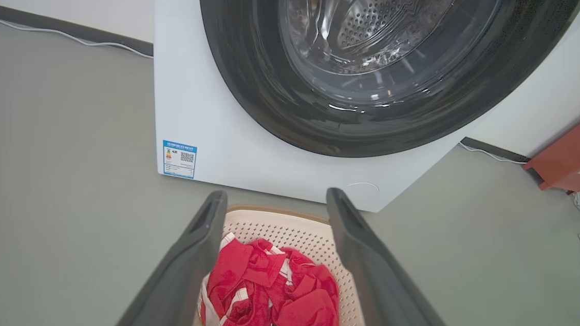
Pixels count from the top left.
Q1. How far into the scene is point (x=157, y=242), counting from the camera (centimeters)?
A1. 51.9

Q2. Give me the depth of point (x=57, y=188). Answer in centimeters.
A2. 52.2

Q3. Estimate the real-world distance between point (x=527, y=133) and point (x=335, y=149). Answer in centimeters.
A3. 145.7

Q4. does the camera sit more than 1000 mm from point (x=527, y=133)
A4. Yes.

